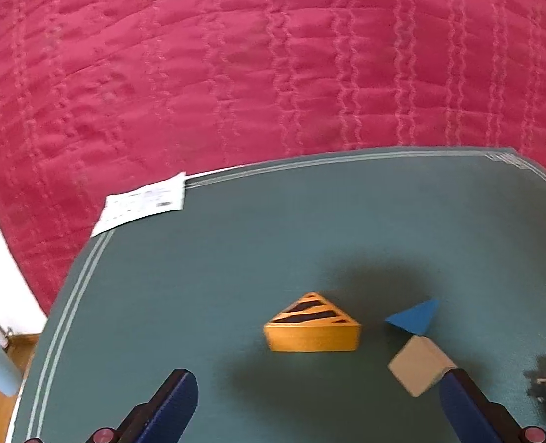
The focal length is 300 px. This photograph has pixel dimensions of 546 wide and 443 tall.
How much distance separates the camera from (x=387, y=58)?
1.428ft

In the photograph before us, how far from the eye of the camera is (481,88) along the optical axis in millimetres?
440

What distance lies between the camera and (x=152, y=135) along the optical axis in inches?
19.26

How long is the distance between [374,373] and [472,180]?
0.340 metres

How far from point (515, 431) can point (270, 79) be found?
50.5cm

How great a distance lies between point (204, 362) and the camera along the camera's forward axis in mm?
198

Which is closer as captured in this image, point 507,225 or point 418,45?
point 507,225

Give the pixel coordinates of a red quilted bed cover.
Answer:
[294, 60]

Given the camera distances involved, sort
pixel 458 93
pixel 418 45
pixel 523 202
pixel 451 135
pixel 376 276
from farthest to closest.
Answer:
pixel 451 135 > pixel 458 93 > pixel 418 45 > pixel 523 202 > pixel 376 276

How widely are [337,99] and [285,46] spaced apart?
0.126 metres

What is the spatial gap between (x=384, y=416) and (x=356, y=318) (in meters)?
0.079

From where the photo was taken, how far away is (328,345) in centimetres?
18.4

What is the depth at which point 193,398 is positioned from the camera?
97 mm

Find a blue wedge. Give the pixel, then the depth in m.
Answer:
(413, 317), 0.170 m

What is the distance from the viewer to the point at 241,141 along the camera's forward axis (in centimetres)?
50.0

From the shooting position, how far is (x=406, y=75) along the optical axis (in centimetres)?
44.6

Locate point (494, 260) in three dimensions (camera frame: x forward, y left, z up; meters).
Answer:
(0.234, -0.211, -0.028)

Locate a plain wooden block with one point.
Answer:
[420, 366]

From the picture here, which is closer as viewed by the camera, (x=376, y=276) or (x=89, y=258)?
(x=376, y=276)

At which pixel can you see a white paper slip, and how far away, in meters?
(141,201), 0.442 meters

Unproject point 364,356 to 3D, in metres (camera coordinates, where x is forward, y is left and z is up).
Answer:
(0.180, -0.060, -0.089)
